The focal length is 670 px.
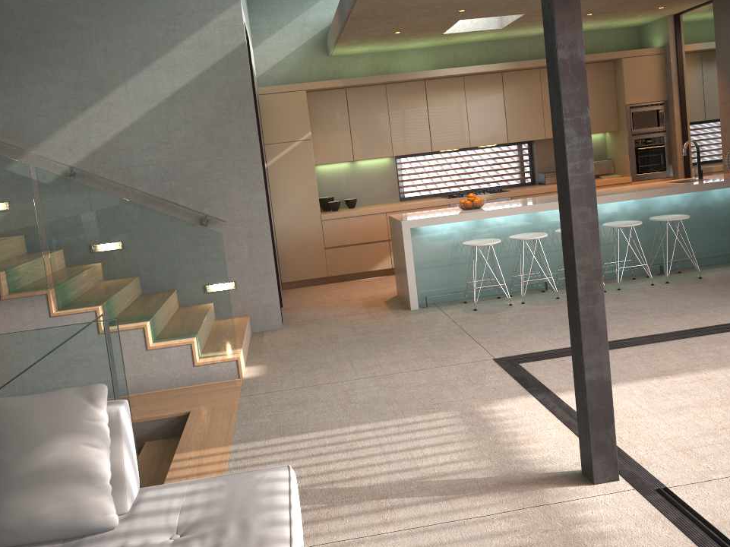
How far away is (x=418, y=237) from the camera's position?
22.3 feet

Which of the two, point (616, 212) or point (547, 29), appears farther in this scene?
point (616, 212)

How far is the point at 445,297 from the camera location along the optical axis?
6.94 metres

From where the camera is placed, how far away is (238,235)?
21.0 feet

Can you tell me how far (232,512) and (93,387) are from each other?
66 centimetres

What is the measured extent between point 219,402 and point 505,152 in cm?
620

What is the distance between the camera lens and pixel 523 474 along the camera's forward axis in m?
3.25

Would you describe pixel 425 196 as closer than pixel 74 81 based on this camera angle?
No

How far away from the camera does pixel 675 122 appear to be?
346 inches

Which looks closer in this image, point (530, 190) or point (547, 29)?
point (547, 29)

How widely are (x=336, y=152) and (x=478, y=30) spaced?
2350 millimetres

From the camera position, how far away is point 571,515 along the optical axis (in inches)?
113

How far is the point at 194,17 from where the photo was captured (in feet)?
19.8

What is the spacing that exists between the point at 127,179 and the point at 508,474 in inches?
178

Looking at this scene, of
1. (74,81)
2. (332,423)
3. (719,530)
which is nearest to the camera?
(719,530)

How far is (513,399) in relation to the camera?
4.18 m

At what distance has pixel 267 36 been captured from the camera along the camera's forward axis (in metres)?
8.68

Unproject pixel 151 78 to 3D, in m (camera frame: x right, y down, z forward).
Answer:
(-1.98, -1.80, 6.09)

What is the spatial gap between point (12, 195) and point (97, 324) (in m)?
2.46

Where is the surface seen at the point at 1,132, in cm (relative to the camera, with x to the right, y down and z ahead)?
(-331, -128, 601)

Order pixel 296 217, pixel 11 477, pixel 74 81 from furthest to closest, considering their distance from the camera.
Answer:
pixel 296 217 → pixel 74 81 → pixel 11 477

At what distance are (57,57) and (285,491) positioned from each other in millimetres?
5065

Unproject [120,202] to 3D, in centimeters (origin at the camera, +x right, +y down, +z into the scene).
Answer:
(-182, -53, 496)
